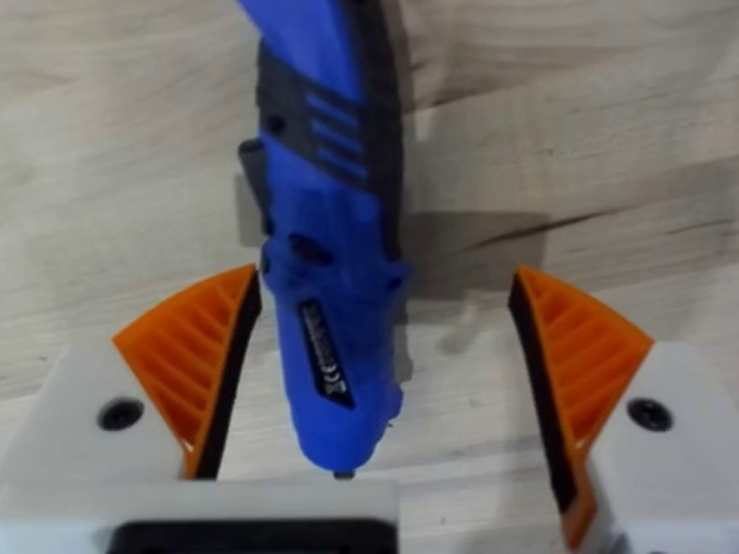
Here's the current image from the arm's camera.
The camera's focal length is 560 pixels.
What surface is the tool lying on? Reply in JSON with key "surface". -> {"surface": "light wood-grain surface"}
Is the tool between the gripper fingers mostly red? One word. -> Blue.
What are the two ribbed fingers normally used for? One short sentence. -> They are used for gripping and holding objects.
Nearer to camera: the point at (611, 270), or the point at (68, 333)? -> The point at (611, 270) is closest.
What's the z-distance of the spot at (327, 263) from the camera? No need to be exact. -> The spot at (327, 263) sits about 8 inches away.
